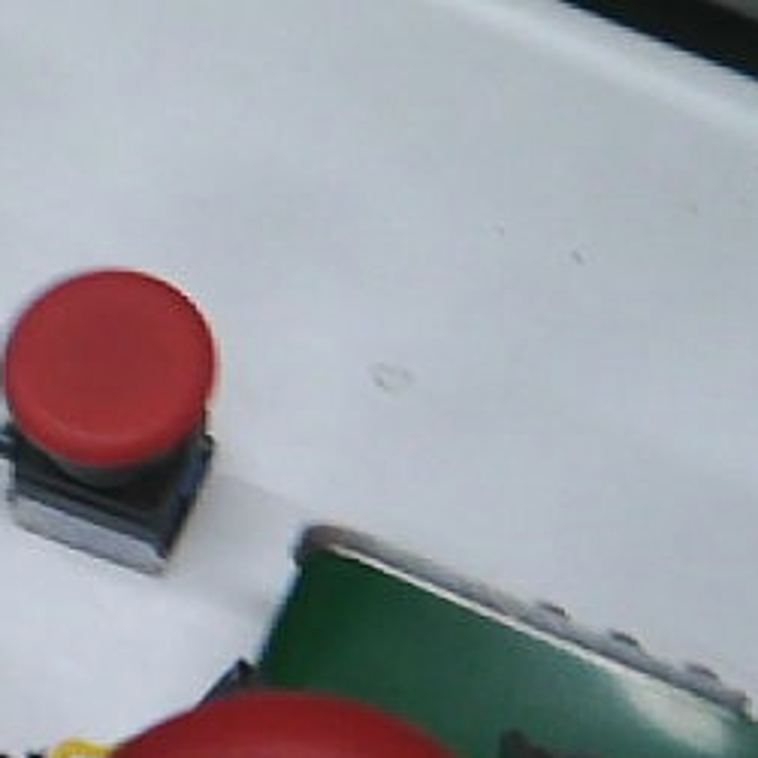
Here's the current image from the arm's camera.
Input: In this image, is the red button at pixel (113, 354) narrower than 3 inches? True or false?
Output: True
